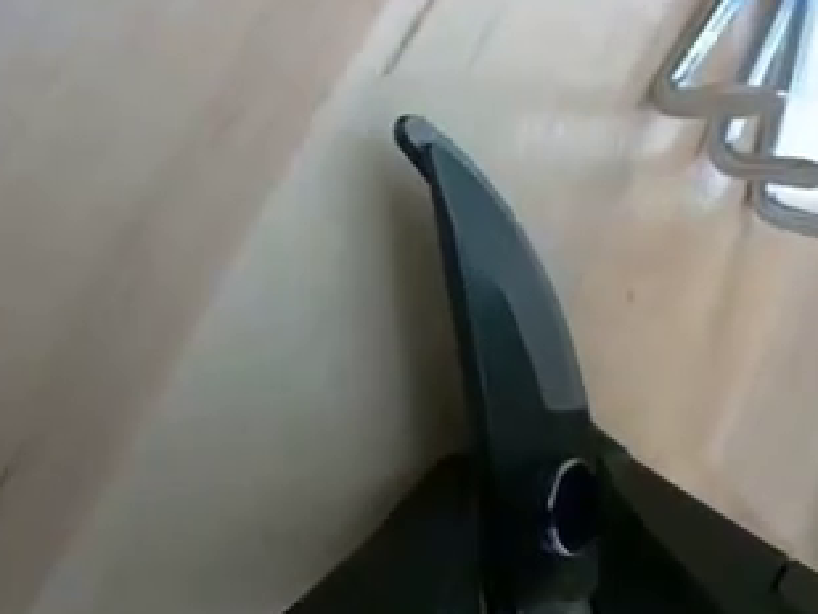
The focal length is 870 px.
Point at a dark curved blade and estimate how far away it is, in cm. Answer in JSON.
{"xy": [522, 390], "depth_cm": 9.6}
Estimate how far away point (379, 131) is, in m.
0.095
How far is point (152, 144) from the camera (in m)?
0.079
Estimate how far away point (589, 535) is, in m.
0.100
